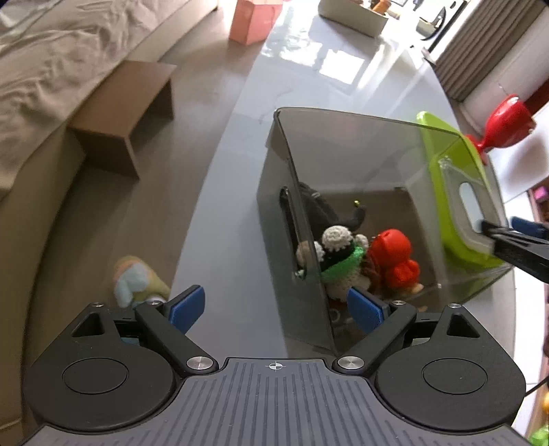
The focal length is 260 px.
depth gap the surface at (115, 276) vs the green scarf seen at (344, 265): 28.1 centimetres
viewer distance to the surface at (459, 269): 37.0 centimetres
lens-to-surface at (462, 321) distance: 7.4 centimetres
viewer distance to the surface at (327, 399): 4.7 centimetres
